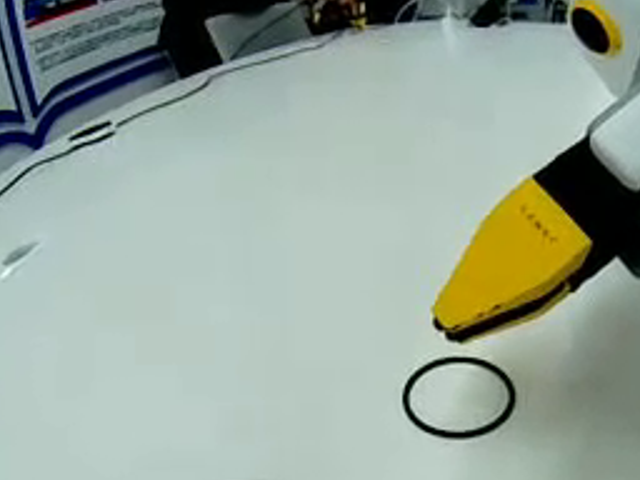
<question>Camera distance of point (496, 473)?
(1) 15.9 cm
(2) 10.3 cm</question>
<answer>1</answer>
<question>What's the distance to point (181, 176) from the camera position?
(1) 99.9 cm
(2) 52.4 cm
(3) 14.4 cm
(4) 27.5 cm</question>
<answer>2</answer>
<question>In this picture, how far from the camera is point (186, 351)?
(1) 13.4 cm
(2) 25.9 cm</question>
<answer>2</answer>
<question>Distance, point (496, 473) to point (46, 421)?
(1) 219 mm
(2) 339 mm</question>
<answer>1</answer>
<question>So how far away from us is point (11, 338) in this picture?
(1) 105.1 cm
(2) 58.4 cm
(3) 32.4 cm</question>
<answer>3</answer>
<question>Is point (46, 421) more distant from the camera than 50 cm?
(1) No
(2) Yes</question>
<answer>1</answer>
